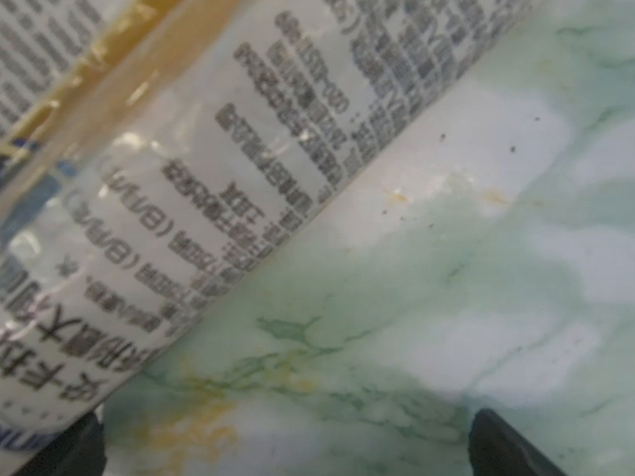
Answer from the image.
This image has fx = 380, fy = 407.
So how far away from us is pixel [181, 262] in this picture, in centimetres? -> Roughly 6.6 centimetres
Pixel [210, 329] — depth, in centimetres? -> Roughly 9.8 centimetres
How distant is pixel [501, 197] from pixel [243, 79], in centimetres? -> Roughly 7.3 centimetres
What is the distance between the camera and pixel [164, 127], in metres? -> Roughly 0.057 metres
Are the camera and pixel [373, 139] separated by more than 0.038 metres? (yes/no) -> Yes
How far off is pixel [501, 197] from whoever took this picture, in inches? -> Roughly 4.0 inches
